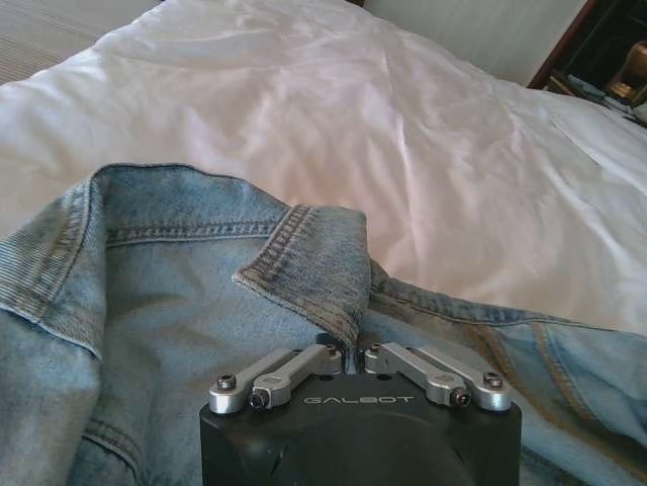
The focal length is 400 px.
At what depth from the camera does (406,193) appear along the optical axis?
1.669 feet

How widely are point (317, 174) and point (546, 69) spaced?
341.9 cm

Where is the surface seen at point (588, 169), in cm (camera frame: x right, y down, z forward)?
(60.7, -18.1, 90.6)

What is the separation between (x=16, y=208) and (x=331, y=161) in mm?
323

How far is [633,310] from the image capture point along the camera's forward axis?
523 millimetres

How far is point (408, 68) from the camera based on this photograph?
3.166ft

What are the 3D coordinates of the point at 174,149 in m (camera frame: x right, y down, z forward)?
(-0.152, -0.100, 0.403)

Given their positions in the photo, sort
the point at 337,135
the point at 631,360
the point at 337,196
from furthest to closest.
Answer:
the point at 337,135 → the point at 337,196 → the point at 631,360

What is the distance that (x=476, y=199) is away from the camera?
0.57 metres

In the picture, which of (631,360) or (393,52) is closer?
(631,360)

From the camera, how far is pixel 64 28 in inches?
33.76

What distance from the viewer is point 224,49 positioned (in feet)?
2.08

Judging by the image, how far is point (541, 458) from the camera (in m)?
0.28

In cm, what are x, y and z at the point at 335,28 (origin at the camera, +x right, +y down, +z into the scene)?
(2.6, -53.4, 96.4)

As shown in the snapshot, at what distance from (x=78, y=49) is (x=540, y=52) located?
3.40m

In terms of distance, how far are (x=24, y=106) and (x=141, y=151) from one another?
10.0 cm

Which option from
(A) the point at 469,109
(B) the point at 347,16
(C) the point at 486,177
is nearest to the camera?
(C) the point at 486,177

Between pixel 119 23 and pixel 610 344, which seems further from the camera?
pixel 119 23

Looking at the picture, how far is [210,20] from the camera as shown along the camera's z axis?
2.272ft

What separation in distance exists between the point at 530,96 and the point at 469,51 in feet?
7.01

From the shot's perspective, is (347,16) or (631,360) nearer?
(631,360)

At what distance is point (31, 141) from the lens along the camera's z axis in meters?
0.33

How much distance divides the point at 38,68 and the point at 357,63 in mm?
598
